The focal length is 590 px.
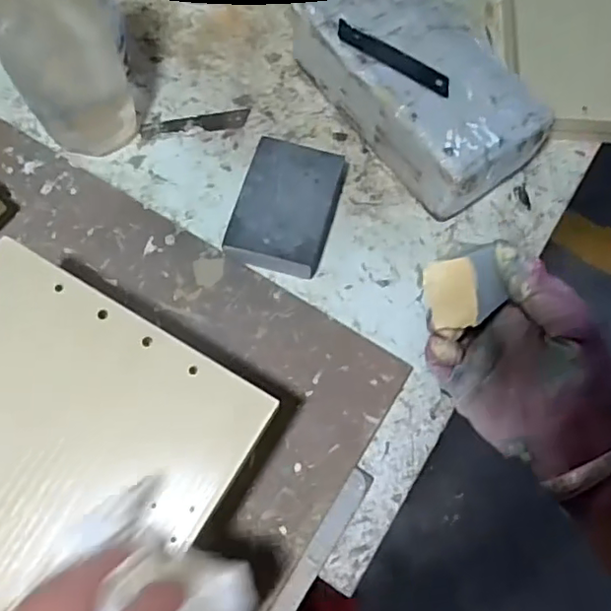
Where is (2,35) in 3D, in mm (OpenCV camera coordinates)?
(-192, -171, 373)

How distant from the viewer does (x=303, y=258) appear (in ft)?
1.426

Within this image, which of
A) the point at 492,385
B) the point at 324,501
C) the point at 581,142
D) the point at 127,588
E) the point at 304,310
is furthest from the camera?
the point at 581,142

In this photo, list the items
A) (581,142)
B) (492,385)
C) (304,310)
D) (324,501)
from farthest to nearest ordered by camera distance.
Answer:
(581,142) > (304,310) > (324,501) > (492,385)

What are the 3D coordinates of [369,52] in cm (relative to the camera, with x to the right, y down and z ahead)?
(4.8, -19.2, 44.7)

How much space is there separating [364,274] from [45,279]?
22.6 cm

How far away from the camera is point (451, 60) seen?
17.55 inches

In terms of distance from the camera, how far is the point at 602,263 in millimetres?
1434

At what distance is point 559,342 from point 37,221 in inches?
14.84

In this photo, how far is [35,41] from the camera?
36.5cm

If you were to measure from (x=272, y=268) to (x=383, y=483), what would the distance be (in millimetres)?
172

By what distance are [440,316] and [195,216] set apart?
245mm

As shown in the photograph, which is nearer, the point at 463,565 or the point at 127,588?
the point at 127,588

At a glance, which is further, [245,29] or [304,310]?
[245,29]

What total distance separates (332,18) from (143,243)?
0.227 metres

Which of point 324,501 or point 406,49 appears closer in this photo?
point 324,501

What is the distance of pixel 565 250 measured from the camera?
1473 mm

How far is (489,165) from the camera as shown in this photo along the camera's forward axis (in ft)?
1.385

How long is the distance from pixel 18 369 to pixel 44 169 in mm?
205

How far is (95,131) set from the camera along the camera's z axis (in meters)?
0.456

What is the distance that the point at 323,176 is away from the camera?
1.490ft

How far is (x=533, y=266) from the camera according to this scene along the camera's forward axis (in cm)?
30.7

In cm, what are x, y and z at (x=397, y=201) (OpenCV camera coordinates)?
(7.5, -8.5, 47.9)
